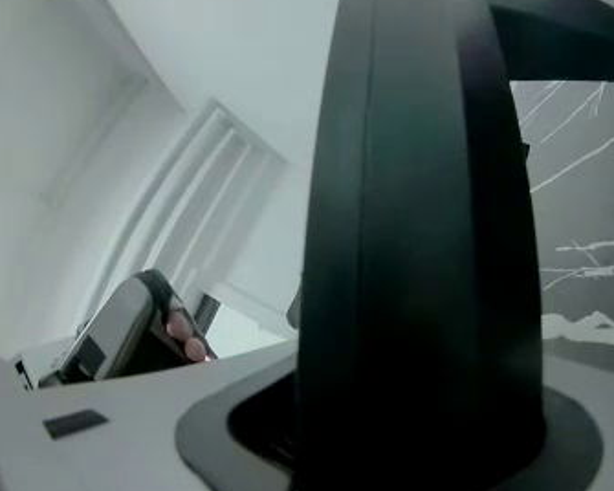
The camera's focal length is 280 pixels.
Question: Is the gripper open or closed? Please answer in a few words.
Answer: It cannot be determined clearly.

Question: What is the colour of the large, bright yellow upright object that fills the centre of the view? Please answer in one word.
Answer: Black

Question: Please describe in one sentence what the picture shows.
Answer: The picture shows a tilted, close-up view in which a large dark upright object rises from an opening in a pale surface, with fingertips holding a grey and black device on the left, pale walls behind, and a grey area marked with white lines on the right.

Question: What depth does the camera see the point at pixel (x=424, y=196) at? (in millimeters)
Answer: 52 millimetres

